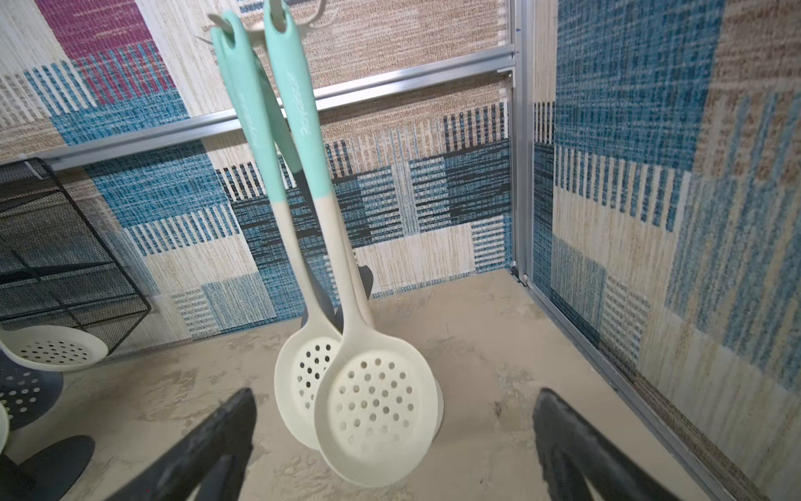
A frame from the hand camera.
How much should the claw move across and up or down to aim at the teal handle at (285,49) (metres)? 0.068 left / 0.112 up
From this vantage point, how far off is the teal handle at (285,49) (metres)? Just the number. 0.168
